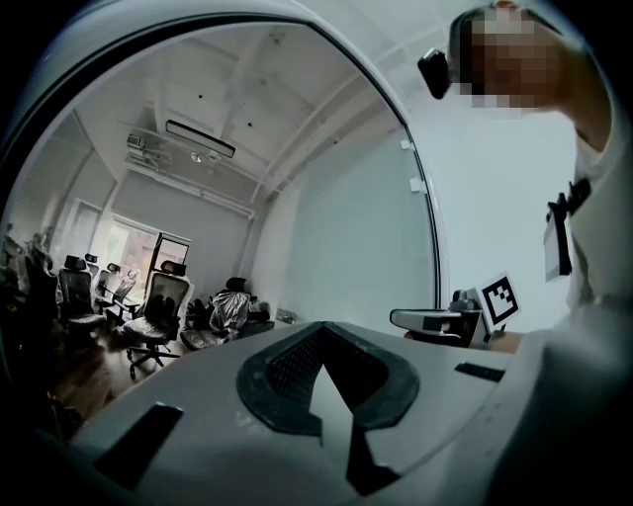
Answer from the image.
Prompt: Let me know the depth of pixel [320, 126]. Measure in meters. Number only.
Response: 1.875

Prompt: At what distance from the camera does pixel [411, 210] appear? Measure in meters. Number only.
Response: 0.643

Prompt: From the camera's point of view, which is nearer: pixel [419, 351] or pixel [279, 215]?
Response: pixel [419, 351]

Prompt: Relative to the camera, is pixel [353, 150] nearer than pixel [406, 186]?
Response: No

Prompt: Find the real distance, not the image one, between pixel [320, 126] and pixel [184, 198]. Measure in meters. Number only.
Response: 3.282

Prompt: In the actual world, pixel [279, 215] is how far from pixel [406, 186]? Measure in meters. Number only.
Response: 2.549

